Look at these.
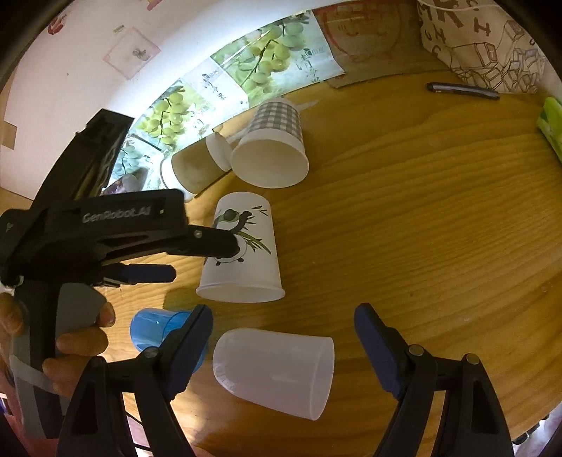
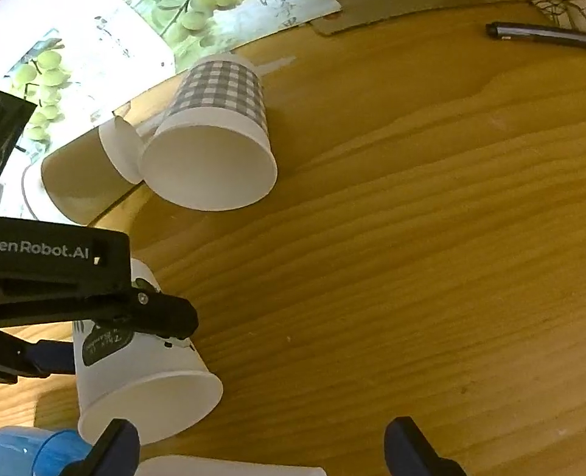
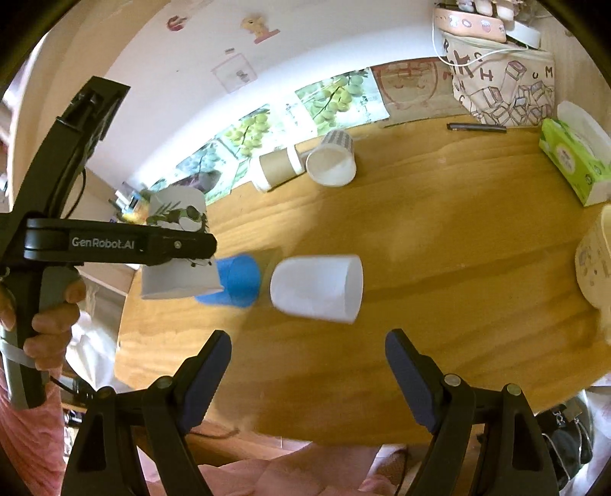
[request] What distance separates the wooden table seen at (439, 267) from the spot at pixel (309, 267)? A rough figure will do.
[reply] 140 mm
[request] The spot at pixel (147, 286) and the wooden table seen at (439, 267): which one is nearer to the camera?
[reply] the spot at pixel (147, 286)
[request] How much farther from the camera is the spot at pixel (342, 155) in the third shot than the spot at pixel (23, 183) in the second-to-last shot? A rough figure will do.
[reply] 79 mm
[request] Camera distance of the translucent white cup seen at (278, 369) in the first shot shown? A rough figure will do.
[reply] 125 mm
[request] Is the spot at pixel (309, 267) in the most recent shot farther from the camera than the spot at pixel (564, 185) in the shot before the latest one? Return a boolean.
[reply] true
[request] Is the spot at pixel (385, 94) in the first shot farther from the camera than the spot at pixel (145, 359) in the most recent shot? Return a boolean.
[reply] false
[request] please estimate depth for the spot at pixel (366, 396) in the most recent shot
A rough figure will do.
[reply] 206 mm
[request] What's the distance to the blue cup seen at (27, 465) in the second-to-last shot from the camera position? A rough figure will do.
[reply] 139 mm
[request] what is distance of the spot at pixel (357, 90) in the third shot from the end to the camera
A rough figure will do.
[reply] 206 mm
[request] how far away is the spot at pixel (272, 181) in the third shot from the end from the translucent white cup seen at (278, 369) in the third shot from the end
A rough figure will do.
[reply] 172 mm
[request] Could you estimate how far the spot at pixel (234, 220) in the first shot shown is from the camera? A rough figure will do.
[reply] 164 mm
